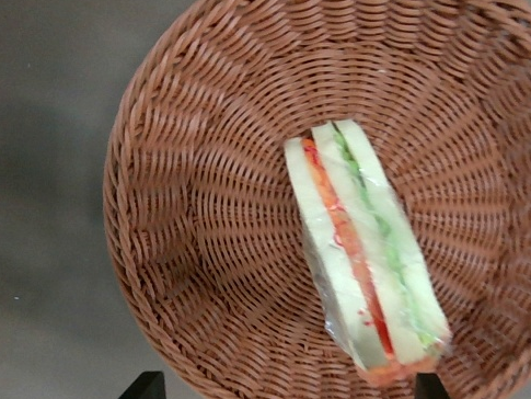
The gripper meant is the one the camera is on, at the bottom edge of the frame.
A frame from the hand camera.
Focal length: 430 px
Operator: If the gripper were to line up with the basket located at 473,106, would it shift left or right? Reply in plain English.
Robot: To line up with the basket located at 473,106, the gripper must shift right.
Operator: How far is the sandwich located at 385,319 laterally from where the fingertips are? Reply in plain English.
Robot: The arm's lateral step to align the jaws with the sandwich located at 385,319 is 4.0 centimeters right.
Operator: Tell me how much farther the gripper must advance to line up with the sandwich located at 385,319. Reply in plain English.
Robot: Measured along the approach axis, the fingertips are short of the sandwich located at 385,319 by 3.2 centimeters.
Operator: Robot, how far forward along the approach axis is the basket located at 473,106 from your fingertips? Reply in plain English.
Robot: The gripper's remaining advance to be level with the basket located at 473,106 is 12.7 centimeters.
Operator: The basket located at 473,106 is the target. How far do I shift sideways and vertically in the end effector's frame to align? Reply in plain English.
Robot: To center the basket located at 473,106 on the tool axis, the gripper moves 10.8 centimeters right and 12.0 centimeters up.
